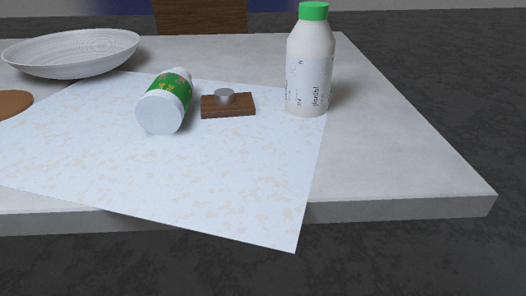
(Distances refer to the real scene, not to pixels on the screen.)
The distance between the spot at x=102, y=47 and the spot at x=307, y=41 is 410 mm.
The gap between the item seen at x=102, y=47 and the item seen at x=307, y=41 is 247 mm.
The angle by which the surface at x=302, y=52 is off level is 90°.
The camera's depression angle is 35°.
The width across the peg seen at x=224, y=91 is 24 mm.
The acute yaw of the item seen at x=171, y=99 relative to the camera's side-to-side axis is 90°.
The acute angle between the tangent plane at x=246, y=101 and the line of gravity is 90°.
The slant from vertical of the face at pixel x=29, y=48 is 36°.
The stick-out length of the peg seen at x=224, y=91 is 12 mm.
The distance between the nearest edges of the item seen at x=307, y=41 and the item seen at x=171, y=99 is 110 mm.
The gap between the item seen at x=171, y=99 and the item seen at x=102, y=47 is 100 mm.
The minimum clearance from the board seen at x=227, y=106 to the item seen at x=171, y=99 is 10 mm.
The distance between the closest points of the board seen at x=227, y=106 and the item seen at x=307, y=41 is 37 mm.
